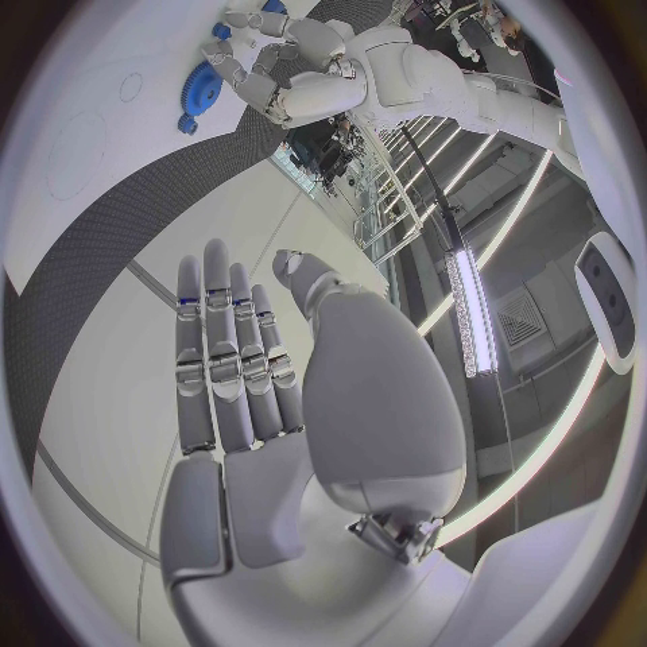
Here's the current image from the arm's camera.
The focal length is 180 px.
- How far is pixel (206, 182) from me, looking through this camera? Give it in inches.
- Maybe 11.6in.
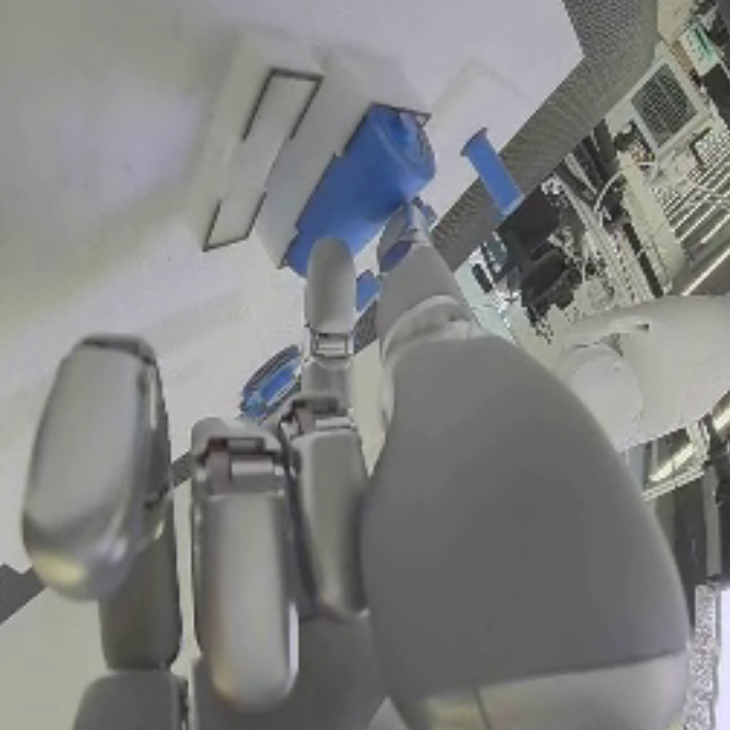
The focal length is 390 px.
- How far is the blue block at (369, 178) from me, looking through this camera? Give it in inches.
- Maybe 4.4in.
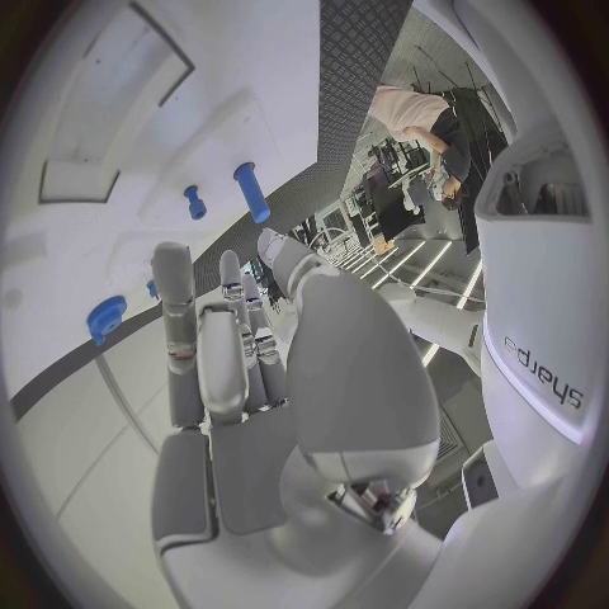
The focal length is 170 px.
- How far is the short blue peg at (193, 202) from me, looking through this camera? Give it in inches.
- Maybe 4.2in.
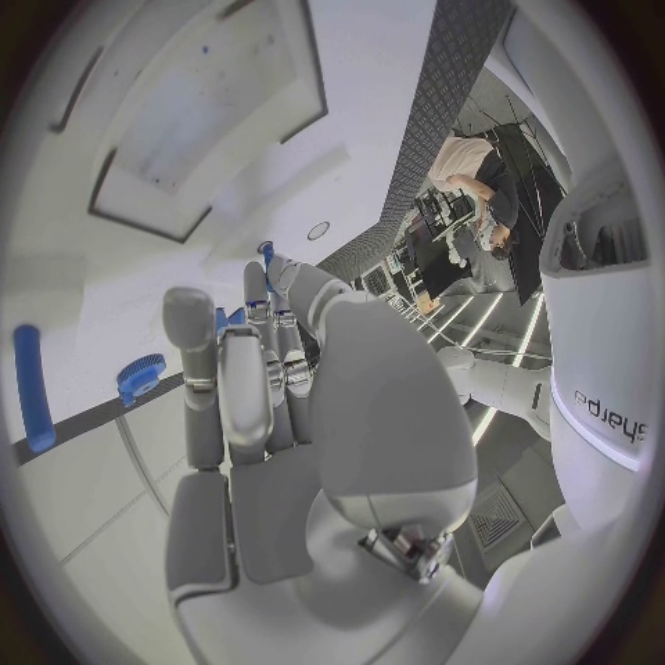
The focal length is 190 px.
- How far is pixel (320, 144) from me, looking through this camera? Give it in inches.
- Maybe 2.9in.
